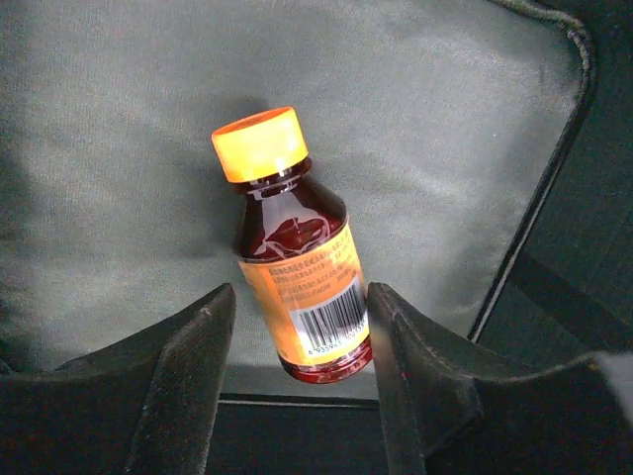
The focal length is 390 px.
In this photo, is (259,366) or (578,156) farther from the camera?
(259,366)

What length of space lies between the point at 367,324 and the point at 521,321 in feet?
0.298

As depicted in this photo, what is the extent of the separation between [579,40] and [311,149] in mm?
120

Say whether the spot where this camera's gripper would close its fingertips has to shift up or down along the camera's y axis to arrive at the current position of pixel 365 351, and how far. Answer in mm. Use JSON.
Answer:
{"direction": "down", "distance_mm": 22}

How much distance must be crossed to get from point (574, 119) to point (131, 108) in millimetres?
187

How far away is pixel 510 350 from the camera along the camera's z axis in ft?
0.623

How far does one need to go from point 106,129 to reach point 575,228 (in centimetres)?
19.4

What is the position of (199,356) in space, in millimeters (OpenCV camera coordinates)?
(-32, 30, 101)

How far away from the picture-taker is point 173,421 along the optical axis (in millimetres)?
83

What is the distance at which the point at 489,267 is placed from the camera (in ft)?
0.662

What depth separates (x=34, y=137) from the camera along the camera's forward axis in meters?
0.137

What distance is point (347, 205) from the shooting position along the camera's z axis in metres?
0.172

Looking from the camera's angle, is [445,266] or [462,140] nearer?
[462,140]

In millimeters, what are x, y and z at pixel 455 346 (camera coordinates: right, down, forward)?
(30, 23, 84)

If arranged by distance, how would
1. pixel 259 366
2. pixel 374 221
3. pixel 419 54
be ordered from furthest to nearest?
pixel 259 366
pixel 374 221
pixel 419 54

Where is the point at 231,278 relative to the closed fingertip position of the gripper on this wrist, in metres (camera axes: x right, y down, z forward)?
(-0.033, -0.002, 0.026)

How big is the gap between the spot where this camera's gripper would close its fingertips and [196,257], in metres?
0.052

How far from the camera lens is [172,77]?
0.453ft

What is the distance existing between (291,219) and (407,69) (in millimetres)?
83

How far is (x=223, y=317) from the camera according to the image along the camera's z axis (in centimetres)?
12.6

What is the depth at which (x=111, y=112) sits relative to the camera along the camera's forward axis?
0.139 m

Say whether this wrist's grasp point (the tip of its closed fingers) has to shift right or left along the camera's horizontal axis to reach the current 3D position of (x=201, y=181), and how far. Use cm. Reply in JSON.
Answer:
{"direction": "left", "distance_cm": 4.0}

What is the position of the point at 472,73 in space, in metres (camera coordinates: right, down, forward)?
(0.063, -0.070, 0.159)

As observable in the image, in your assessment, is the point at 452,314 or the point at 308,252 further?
the point at 452,314

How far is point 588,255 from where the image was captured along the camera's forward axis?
0.159 m

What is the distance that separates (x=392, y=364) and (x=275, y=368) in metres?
0.112

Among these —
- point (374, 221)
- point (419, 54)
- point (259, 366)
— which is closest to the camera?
point (419, 54)
